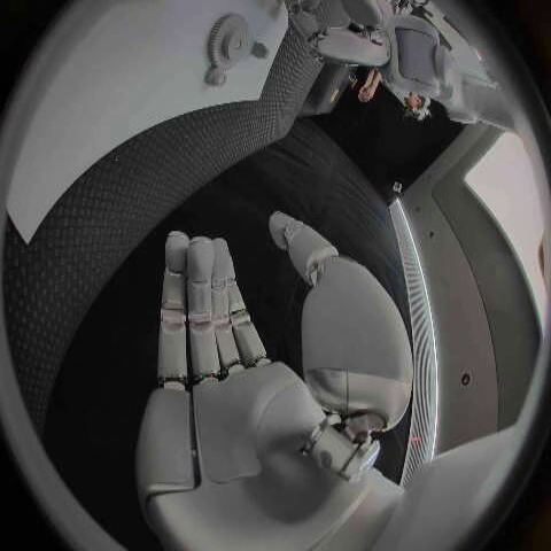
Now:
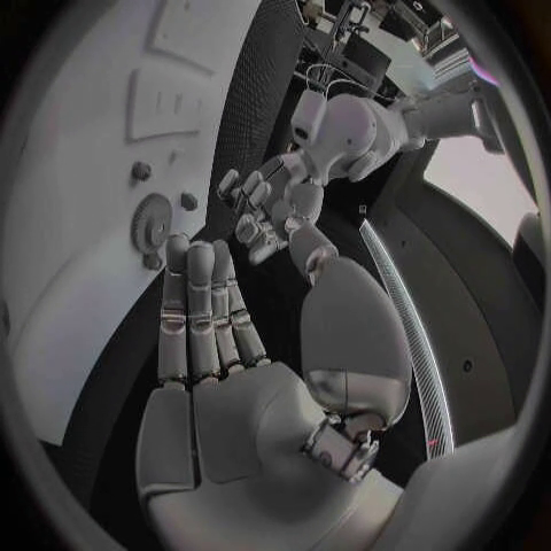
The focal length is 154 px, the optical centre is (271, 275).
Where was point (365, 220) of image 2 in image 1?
[397, 200]
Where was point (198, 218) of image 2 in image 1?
[256, 86]
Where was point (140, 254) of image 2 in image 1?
[209, 62]
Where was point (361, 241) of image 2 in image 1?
[389, 220]
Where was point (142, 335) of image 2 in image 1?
[173, 174]
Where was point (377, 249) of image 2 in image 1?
[403, 232]
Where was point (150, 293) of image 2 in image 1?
[196, 126]
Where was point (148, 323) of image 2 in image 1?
[182, 164]
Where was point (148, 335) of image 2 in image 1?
[177, 182]
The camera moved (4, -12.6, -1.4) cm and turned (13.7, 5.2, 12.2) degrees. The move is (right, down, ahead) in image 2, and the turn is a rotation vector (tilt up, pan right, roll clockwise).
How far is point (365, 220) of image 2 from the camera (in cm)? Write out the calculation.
In image 1: (397, 200)
Lens distortion: too large to triangulate
Depth by eye ≈ 242.9 cm
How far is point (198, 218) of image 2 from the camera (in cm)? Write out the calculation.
In image 1: (256, 86)
Lens distortion: too large to triangulate
Depth by eye ≈ 27.4 cm
